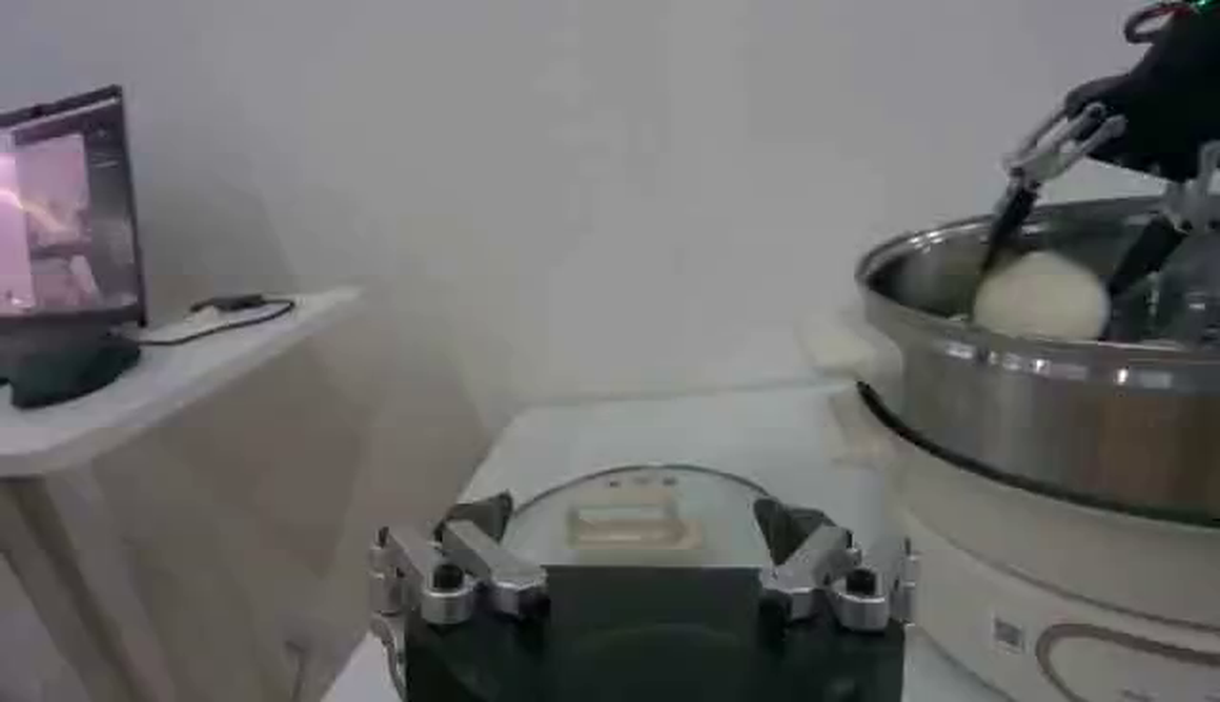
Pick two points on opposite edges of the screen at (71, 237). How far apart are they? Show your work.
Actual span ≈ 25.9 cm
Endpoints: (70, 98), (73, 321)
Apparent span = sqrt((73 - 70)^2 + (321 - 98)^2) = 223 px
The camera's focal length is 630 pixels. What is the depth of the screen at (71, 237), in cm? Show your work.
Depth = focal length * actual span / apparent span = 630 * 25.9 / 223 = 73.2 cm
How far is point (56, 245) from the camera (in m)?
0.76
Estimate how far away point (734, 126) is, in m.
0.67
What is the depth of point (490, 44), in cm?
69.7
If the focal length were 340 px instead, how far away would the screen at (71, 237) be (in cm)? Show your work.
Depth = focal length * actual span / apparent span = 340 * 25.9 / 223 = 39.5 cm
